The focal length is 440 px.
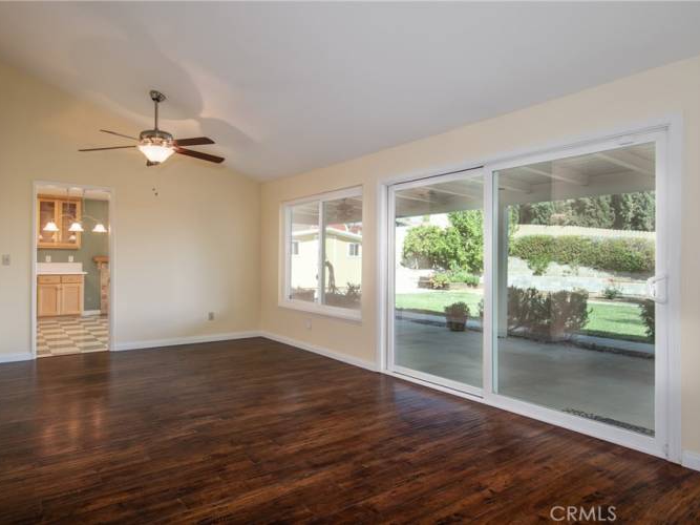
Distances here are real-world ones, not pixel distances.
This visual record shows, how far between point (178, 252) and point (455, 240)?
13.6 ft

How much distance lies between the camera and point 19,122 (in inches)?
205

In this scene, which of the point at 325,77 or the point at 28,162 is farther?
the point at 28,162

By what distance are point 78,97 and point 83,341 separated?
3.49 m

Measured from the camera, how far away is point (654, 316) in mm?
3022

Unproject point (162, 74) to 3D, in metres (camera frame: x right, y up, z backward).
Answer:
(-1.87, 1.87, -4.28)

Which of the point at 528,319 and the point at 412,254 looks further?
the point at 412,254

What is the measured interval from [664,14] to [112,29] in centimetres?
408

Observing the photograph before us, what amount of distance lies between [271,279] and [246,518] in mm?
5092

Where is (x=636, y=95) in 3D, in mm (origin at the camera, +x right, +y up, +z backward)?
(1906, 1117, -3035)

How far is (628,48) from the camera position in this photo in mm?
2818

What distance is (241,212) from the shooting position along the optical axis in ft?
23.3

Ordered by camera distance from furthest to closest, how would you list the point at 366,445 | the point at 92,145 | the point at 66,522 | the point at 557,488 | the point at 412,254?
the point at 92,145 → the point at 412,254 → the point at 366,445 → the point at 557,488 → the point at 66,522

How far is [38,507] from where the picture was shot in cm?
212

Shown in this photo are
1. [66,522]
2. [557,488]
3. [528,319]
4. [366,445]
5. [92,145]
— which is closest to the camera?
[66,522]

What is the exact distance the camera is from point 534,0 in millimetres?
2639

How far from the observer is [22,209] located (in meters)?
5.26

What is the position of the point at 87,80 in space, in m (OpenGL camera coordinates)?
(-3.02, 2.09, -4.91)

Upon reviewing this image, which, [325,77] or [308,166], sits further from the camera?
[308,166]

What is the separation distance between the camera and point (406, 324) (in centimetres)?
494

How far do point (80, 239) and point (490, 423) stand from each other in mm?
9240

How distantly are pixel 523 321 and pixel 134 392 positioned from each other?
11.8ft

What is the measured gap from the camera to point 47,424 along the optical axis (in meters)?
3.23
